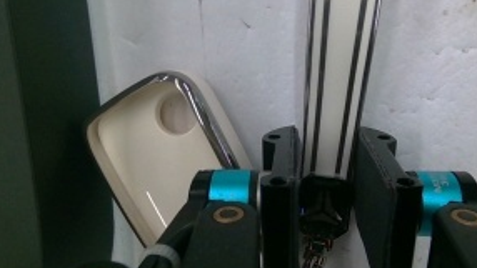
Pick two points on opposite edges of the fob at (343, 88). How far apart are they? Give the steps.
Real size ≈ 1.3 cm
Opposite edges: (306, 86), (364, 90)
Size in the image = √((364 - 306)² + (90 - 86)²) = 58 px
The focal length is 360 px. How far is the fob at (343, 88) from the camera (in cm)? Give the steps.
Depth = focal length × real size / size in the image = 360 × 1.3 / 58 = 8.1 cm
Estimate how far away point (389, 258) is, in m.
0.07
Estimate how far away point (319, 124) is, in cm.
8.6
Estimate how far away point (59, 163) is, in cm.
9.9
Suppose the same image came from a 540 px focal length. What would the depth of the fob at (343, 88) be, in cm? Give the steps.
Depth = focal length × real size / size in the image = 540 × 1.3 / 58 = 12.1 cm
